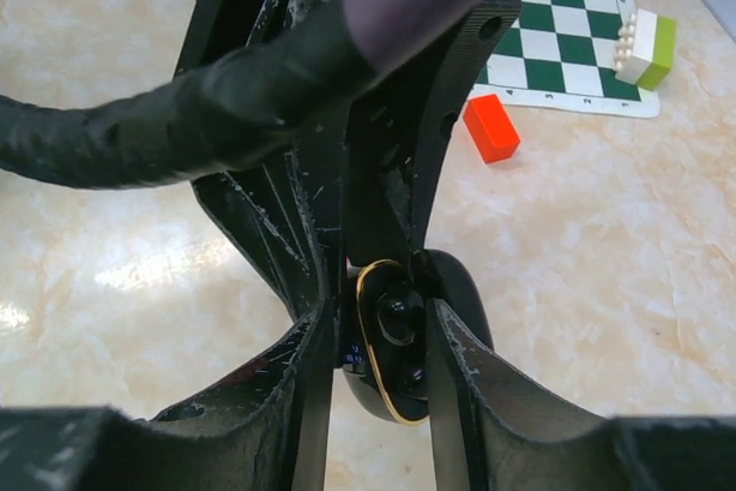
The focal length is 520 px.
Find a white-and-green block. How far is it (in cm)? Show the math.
Pixel: (645, 51)
Edge pixels: (635, 85), (655, 13)
Size in pixels = √((655 - 635)² + (85 - 13)²) = 75 px
Real size ≈ 7.1 cm
Distance from the camera = focal length · real size / size in pixels = 520 · 7.1 / 75 = 49.2 cm
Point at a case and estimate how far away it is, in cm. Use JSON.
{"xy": [384, 397], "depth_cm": 15.8}
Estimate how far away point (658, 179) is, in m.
0.454
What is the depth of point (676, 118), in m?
0.487
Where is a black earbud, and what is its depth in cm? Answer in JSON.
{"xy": [399, 315], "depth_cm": 15.5}
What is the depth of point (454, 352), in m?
0.101
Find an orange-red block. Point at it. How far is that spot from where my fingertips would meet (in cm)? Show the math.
Where the fingertips would meet: pixel (380, 310), depth ≈ 14.9 cm
Orange-red block: pixel (493, 126), depth ≈ 42.1 cm
Ahead = object depth - fingertip depth = 42.1 - 14.9 = 27.2 cm
Right of the fingertips ≈ 8.4 cm
Down from the fingertips ≈ -11.1 cm
Distance = √(ahead² + right² + down²) = √(27.2² + 8.4² + (-11.1)²) = 30.6 cm
